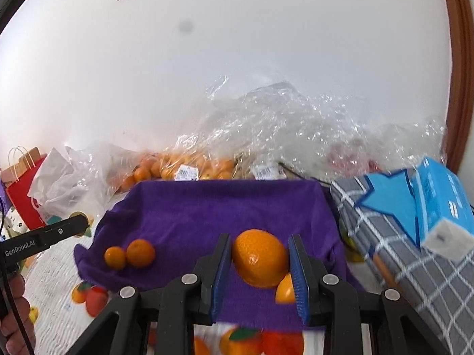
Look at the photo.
Q: gripper aperture needed for the orange at <258, 255>, in inches?
A: 1.3in
Q: I'd like to know which is nearer the camera: the orange at <258, 255> or the purple towel at <181, 217>.
A: the orange
